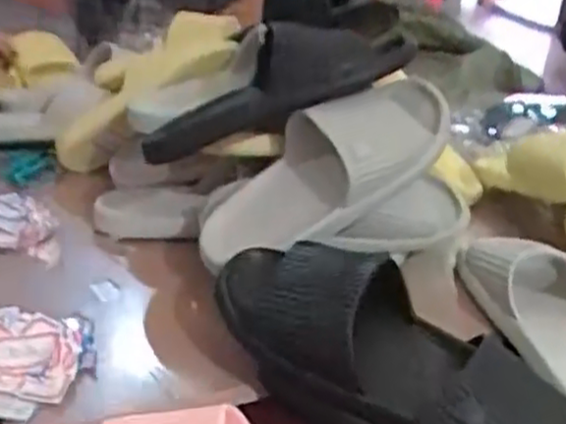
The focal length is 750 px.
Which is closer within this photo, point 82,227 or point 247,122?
point 247,122

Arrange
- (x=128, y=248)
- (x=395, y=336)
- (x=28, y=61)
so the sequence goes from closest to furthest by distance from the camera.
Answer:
(x=395, y=336)
(x=128, y=248)
(x=28, y=61)

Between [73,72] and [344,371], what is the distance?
0.69m

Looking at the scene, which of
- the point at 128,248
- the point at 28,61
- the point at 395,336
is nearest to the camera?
the point at 395,336

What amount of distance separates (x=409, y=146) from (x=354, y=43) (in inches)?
4.33

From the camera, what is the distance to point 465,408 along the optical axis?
537 millimetres

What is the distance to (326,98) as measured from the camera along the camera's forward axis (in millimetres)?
724

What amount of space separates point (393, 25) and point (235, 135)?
0.27 m

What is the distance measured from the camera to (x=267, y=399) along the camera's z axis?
0.60m

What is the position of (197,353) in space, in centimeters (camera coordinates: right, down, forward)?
(-7.3, 12.1, 63.9)

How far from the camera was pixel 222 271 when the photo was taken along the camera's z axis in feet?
2.25

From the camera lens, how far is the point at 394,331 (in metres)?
0.57

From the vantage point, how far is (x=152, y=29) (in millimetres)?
1285

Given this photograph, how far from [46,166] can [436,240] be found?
0.47 metres

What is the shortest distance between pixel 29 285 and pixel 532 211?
0.59 metres

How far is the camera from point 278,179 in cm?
71.8

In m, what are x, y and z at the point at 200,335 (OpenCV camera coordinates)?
(-0.071, 0.107, 0.655)

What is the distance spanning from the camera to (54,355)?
58.8cm

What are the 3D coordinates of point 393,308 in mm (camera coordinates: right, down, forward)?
(85, 74, 579)

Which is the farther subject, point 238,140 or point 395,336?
point 238,140

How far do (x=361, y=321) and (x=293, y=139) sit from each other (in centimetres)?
21.3

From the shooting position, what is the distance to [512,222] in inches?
36.62

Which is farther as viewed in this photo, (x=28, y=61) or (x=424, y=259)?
(x=28, y=61)
